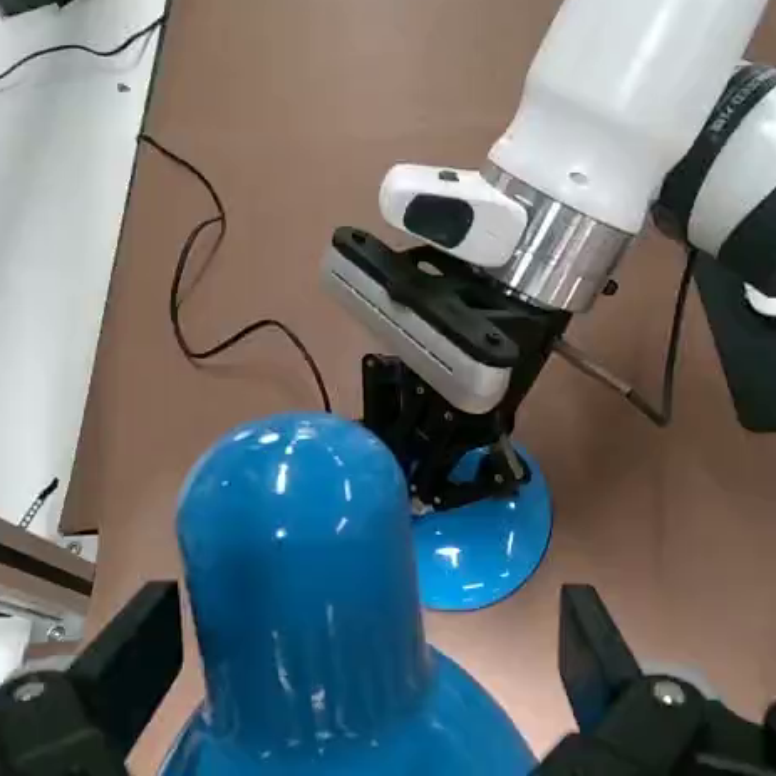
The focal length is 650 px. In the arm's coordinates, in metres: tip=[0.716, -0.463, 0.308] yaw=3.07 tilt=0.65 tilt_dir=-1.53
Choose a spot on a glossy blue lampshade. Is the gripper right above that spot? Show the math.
Glossy blue lampshade: pixel (309, 594)
Spot straight below the gripper: (374, 593)
Error right in the image ≈ -0.009 m
Error up in the image ≈ -0.006 m
Image right, in the arm's axes = (cos(yaw), sin(yaw)) = (cos(3.07), sin(3.07)) = (-0.997, 0.072)
Image up, in the arm's axes = (-sin(yaw), cos(yaw)) = (-0.072, -0.997)
Move = error right × image right + error up × image up = -0.009 × (-0.997, 0.072) + (-0.006) × (-0.072, -0.997) = (0.009, 0.005) m
Goal = tip + move = (0.716, -0.463) + (0.009, 0.005) = (0.725, -0.458) m
Length of the move = √(0.009² + 0.005²) = 0.010 m
Lined up (within 0.02 m)? 0.010 < 0.02, so yes
